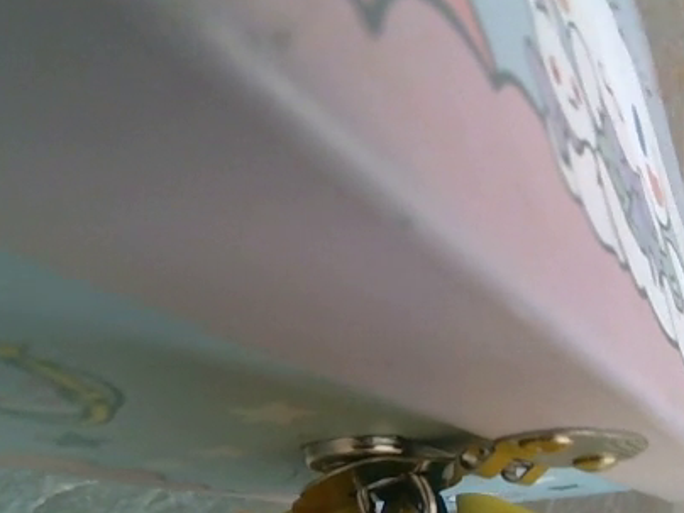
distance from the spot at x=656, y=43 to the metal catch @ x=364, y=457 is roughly 52 centimeters
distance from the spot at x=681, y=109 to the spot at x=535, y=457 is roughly 64 centimeters
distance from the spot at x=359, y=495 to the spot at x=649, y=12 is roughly 52 centimeters
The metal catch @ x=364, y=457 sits 7 centimeters from the camera.
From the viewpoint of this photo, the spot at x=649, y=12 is 48 centimeters away.
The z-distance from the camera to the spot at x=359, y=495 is 7 centimeters.
